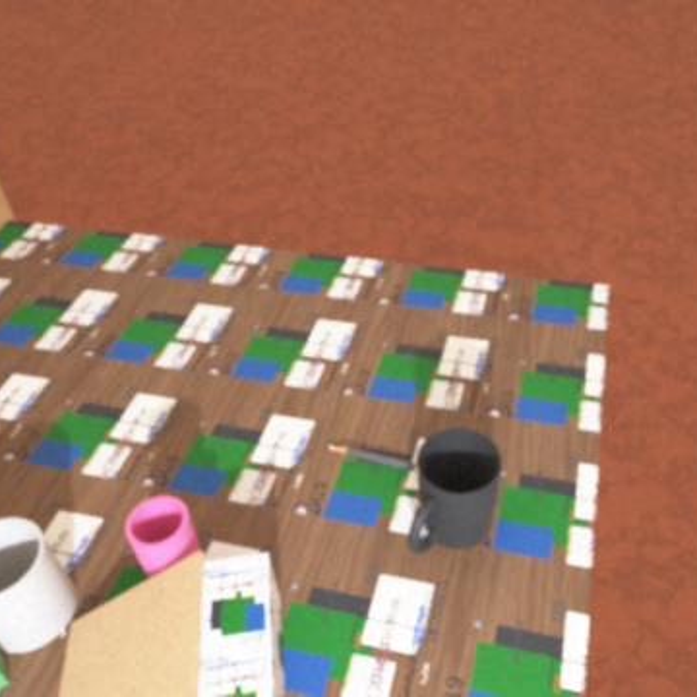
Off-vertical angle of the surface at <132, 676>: 58°
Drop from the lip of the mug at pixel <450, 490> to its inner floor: 8.3 cm
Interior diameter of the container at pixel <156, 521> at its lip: 4.2 cm
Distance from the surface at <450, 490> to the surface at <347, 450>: 11.1 cm
